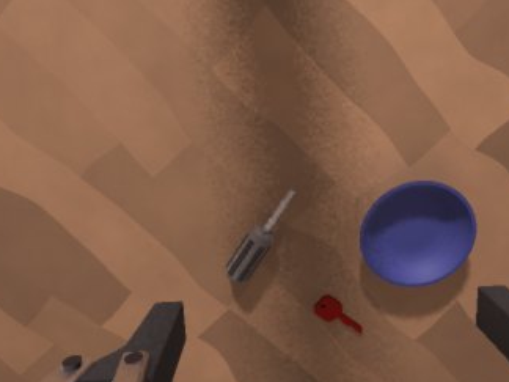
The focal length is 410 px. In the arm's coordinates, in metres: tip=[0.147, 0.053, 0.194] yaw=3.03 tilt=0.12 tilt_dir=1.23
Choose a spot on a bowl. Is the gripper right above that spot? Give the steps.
Bowl: at (418, 233)
Spot straight below the gripper: (300, 166)
Error right in the image ~ 0.091 m
Error up in the image ~ -0.057 m
Image right, in the arm's axes = (cos(yaw), sin(yaw)) = (cos(3.03), sin(3.03)) = (-0.994, 0.111)
Image up, in the arm's axes = (-sin(yaw), cos(yaw)) = (-0.111, -0.994)
Move = error right * image right + error up * image up = 0.091 * (-0.994, 0.111) + (-0.057) * (-0.111, -0.994) = (-0.084, 0.067) m
New position = tip + move = (0.147, 0.053) + (-0.084, 0.067) = (0.063, 0.120) m
Length of the move = sqrt((-0.084)**2 + 0.067**2) = 0.107 m
Lined up (within 0.02 m)? 0.107 >= 0.02, so no
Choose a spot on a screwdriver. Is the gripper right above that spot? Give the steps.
Screwdriver: at (255, 246)
Spot straight below the gripper: (300, 166)
Error right in the image ~ -0.037 m
Error up in the image ~ -0.055 m
Image right, in the arm's axes = (cos(yaw), sin(yaw)) = (cos(3.03), sin(3.03)) = (-0.994, 0.111)
Image up, in the arm's axes = (-sin(yaw), cos(yaw)) = (-0.111, -0.994)
Move = error right * image right + error up * image up = -0.037 * (-0.994, 0.111) + (-0.055) * (-0.111, -0.994) = (0.043, 0.051) m
New position = tip + move = (0.147, 0.053) + (0.043, 0.051) = (0.190, 0.104) m
Length of the move = sqrt(0.043**2 + 0.051**2) = 0.067 m
Lined up (within 0.02 m)? 0.067 >= 0.02, so no
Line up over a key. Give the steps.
Key: at (333, 312)
Spot straight below the gripper: (300, 166)
Error right in the image ~ 0.024 m
Error up in the image ~ -0.126 m
Image right, in the arm's axes = (cos(yaw), sin(yaw)) = (cos(3.03), sin(3.03)) = (-0.994, 0.111)
Image up, in the arm's axes = (-sin(yaw), cos(yaw)) = (-0.111, -0.994)
Move = error right * image right + error up * image up = 0.024 * (-0.994, 0.111) + (-0.126) * (-0.111, -0.994) = (-0.010, 0.128) m
New position = tip + move = (0.147, 0.053) + (-0.010, 0.128) = (0.137, 0.181) m
Length of the move = sqrt((-0.010)**2 + 0.128**2) = 0.128 m
Lined up before the move (within 0.02 m)? 0.128 >= 0.02, so no
